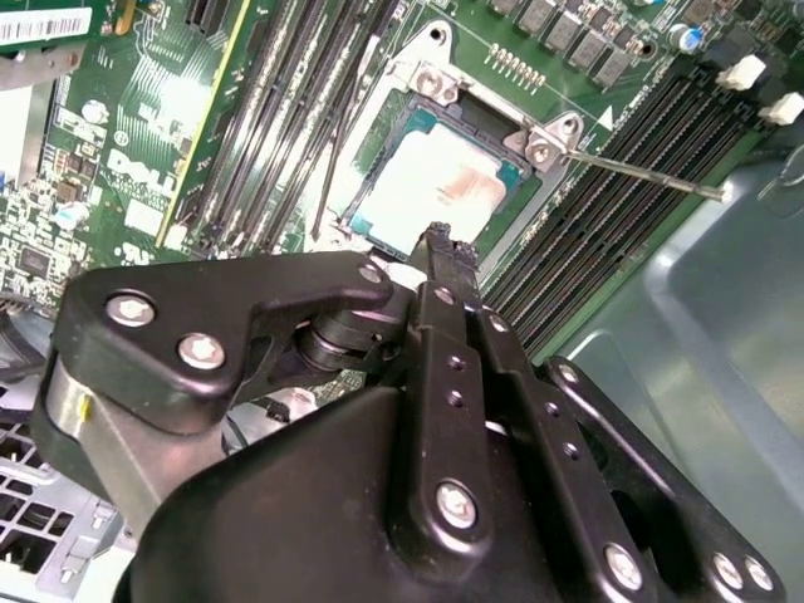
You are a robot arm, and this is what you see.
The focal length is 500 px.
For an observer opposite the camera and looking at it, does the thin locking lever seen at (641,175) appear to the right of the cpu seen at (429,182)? no
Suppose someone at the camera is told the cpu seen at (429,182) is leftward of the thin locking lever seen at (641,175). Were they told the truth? yes
